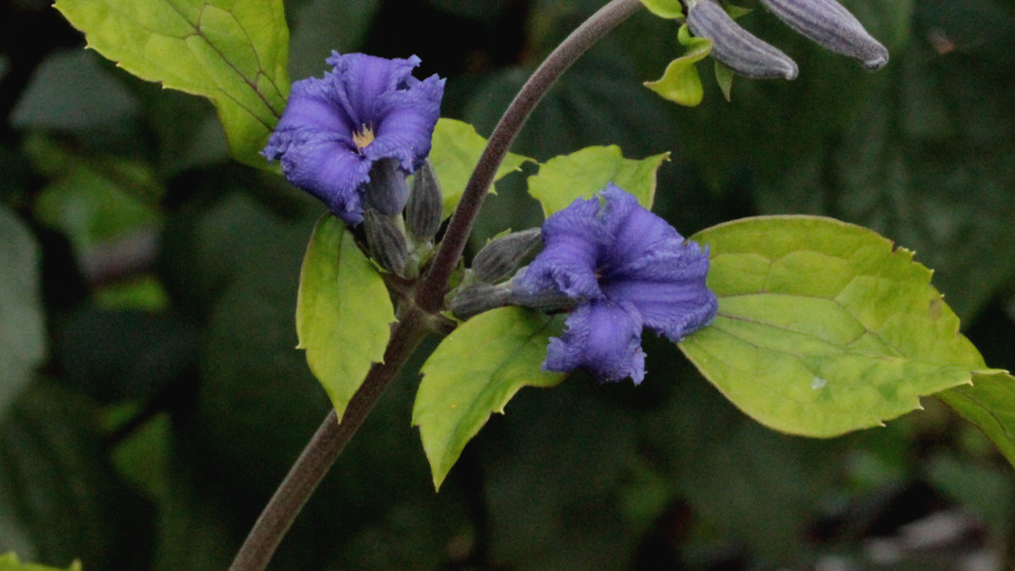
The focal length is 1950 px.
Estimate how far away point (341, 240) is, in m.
0.266
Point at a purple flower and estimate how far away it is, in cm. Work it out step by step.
Position in the image: (615, 284)
Edge pixels: (544, 248), (701, 326)
Span in pixels = sqrt((701 - 544)^2 + (326 - 248)^2) = 175 px
Actual span ≈ 2.3 cm
Depth = focal length * actual span / span in pixels = 1950 * 2.3 / 175 = 25.6 cm
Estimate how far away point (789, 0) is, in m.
0.254
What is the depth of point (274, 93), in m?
0.276
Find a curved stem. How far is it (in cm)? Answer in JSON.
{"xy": [507, 136], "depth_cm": 24.7}
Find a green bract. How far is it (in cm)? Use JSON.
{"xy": [855, 344], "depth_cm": 26.5}
